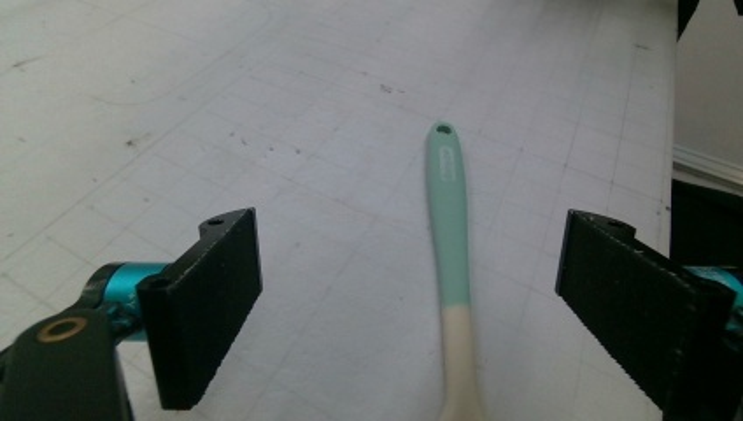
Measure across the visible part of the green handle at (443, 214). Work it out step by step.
Physical span: about 1.7 cm
Endpoints: (429, 215), (466, 213)
Span in the image = sqrt((466 - 429)^2 + (215 - 213)^2) = 37 px
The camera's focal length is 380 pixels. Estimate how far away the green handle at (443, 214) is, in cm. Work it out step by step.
Distance = focal length * physical span / span in the image = 380 * 1.7 / 37 = 17.5 cm
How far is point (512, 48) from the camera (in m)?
0.272
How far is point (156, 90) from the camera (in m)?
0.230
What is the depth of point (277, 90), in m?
0.233
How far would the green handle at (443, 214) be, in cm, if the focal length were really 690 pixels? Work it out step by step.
Distance = focal length * physical span / span in the image = 690 * 1.7 / 37 = 31.7 cm
